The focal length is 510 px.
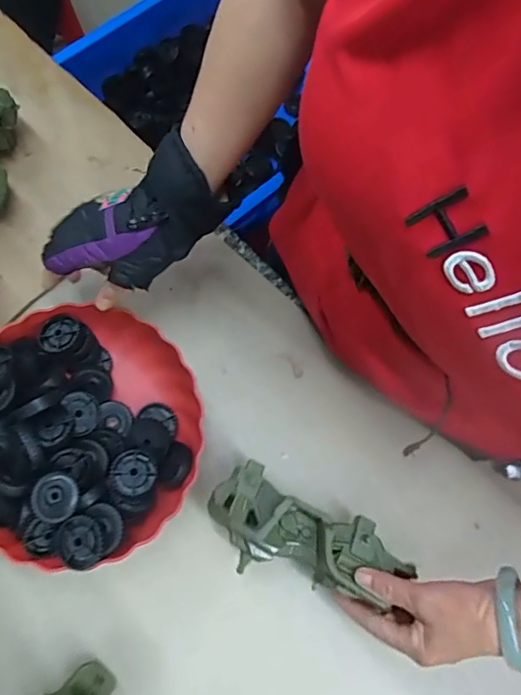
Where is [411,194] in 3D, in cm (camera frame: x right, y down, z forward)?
(6.0, -6.2, 20.7)

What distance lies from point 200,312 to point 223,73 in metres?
0.27

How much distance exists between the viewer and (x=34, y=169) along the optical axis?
0.56 m

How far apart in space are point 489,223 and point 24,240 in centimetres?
51.4

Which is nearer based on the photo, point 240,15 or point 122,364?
point 240,15

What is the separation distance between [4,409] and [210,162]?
0.30 m

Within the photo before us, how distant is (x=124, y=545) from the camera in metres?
0.47

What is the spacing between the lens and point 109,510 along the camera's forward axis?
47.9cm

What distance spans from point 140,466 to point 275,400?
16.1cm

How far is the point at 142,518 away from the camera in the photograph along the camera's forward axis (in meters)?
0.49

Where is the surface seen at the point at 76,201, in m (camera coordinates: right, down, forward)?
(-0.219, -0.174, 0.569)

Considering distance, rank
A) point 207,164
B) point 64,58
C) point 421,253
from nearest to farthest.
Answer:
point 421,253 → point 207,164 → point 64,58

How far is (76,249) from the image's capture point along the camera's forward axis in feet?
1.42

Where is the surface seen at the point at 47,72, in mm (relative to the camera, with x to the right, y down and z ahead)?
(-275, -356, 599)

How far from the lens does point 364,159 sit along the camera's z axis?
8.52 inches

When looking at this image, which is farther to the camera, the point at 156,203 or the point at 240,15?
the point at 156,203

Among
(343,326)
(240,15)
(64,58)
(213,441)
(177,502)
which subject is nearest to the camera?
(240,15)

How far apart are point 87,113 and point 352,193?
19.61 inches

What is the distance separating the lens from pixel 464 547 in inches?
22.13

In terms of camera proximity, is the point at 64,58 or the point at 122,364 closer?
the point at 122,364

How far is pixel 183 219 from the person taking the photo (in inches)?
16.38

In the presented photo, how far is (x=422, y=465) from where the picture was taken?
1.932 ft

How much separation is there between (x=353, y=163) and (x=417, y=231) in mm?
41
